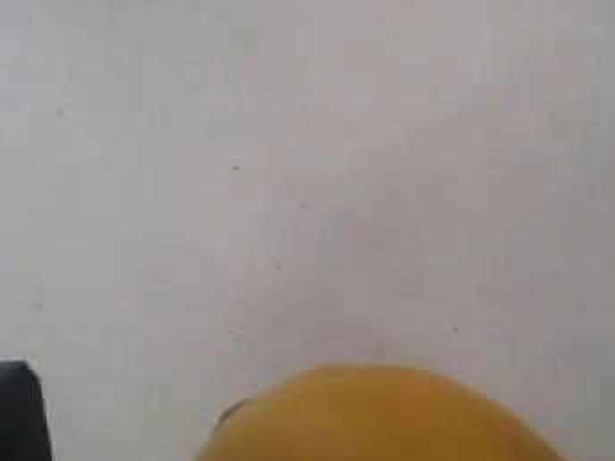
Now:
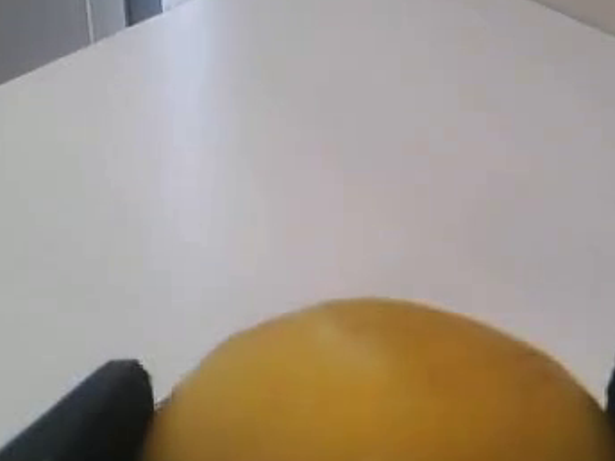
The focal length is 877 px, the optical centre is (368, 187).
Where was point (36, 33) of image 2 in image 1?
out of view
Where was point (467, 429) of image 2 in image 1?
moved
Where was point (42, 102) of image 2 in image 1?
out of view
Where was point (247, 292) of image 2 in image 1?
out of view
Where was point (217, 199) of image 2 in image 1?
out of view
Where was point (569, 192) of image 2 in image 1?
out of view
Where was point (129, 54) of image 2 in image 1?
out of view
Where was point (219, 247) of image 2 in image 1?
out of view
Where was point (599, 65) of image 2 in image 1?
out of view
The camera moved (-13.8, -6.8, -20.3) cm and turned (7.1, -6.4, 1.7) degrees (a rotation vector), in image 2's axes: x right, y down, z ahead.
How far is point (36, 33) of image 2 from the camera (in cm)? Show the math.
Same point in image 1: out of view, so can't triangulate
Estimated depth ≈ 110.9 cm
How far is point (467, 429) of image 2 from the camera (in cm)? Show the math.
Same point in image 1: it moved, so can't triangulate
Estimated depth ≈ 8.9 cm
